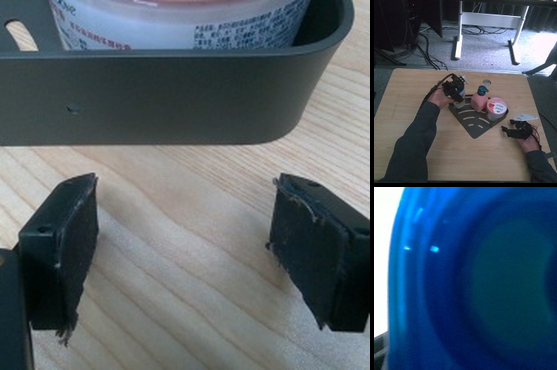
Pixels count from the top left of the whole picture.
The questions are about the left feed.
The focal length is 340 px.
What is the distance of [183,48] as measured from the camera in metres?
0.094

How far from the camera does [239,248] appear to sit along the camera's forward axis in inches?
4.27

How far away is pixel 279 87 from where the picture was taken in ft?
0.340

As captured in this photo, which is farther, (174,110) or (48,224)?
(174,110)

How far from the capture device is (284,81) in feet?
0.334

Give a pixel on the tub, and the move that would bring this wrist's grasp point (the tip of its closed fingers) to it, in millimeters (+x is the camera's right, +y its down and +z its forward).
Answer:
(181,19), offset (1, -49, -27)

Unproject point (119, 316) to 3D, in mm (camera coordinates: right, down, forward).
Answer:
(-19, 38, 95)

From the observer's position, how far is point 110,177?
0.117m

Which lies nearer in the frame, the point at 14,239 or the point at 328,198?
the point at 328,198

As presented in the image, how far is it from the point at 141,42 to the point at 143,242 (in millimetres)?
60

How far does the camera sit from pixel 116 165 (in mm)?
120

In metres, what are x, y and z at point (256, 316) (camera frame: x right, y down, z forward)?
(0.020, 0.038, 0.099)

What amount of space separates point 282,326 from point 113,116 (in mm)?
82

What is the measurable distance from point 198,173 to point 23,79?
0.064 metres

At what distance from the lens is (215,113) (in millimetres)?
112

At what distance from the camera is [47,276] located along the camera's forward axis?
62mm

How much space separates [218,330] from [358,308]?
4.0cm
